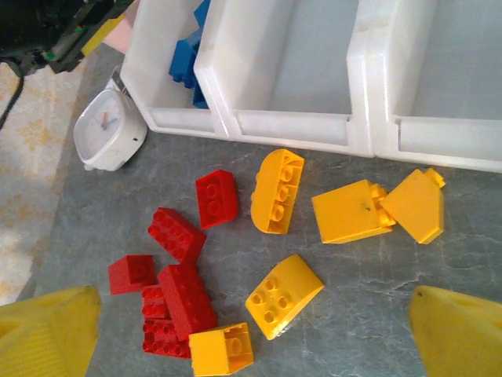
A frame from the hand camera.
(1) What does the yellow curved brick near (279, 174) measure lengthwise?
Solution: Approx. 63mm.
